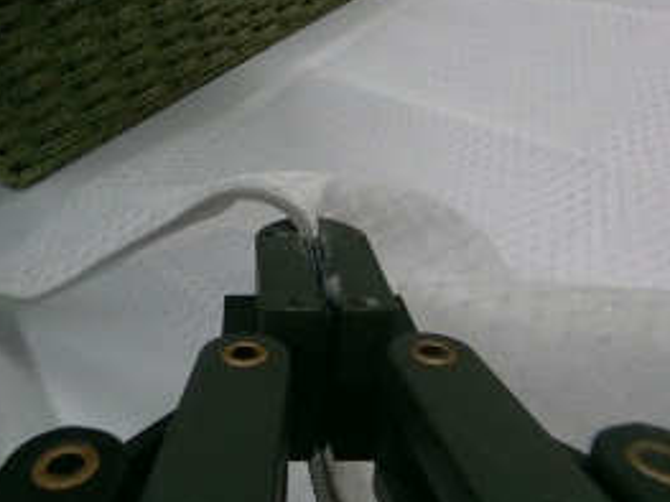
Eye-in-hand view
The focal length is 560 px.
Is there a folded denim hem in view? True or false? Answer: false
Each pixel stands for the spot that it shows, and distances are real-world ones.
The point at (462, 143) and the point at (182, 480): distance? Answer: 0.234 m
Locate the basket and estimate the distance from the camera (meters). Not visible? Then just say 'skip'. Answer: (118, 47), 0.288 m
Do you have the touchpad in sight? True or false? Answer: false
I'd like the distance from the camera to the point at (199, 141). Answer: 0.297 m
